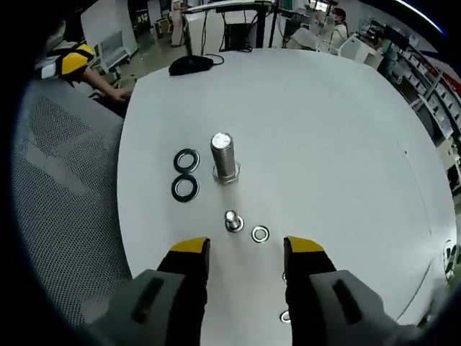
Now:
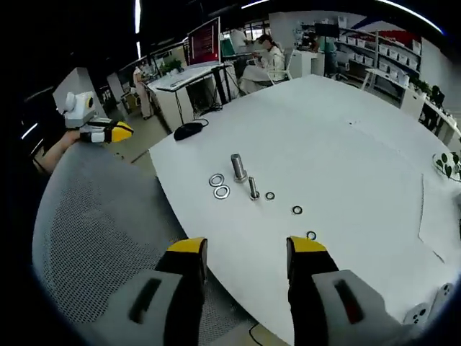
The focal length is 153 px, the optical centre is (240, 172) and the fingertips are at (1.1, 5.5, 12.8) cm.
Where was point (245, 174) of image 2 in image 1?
[237, 171]
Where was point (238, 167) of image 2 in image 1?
[223, 162]
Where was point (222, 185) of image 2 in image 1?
[191, 173]
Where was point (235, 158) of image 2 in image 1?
[221, 149]
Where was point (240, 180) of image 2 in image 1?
[223, 180]
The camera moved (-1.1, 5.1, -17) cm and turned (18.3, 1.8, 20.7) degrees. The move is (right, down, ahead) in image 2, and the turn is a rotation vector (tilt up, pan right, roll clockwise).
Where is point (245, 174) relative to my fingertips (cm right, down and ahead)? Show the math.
In image 1: (237, 171)
Lens distortion: small
Corrected for the turn = (237, 171) rotated by (-18.3, -1.8, -20.7) degrees = (241, 223)
Parallax in y = 223 − 174 = 49 px
Pixels from centre = 223 − 172 = 51 px
Depth = (focal length × move down − pixels from centre × move ahead) ÷ parallax = (153 × 5.1 − 51 × (-17)) ÷ 49 = (780.3 − (-867)) ÷ 49 = 1647.3 ÷ 49 = 33.6 cm
Right of the camera = (x − centre x) × depth ÷ focal length = (245 − 240) × 33.6 ÷ 153 = 1.1 cm
Down from the camera = (y − centre y) × depth ÷ focal length = (174 − 172) × 33.6 ÷ 153 = 0.4 cm
From the fingertips = (right, down, depth) − fingertips = (1.1, 0.4, 33.6) − (1.1, 5.5, 12.8) = (0.0, -5.1, 20.8) cm
Is that point where the fingertips would close? no
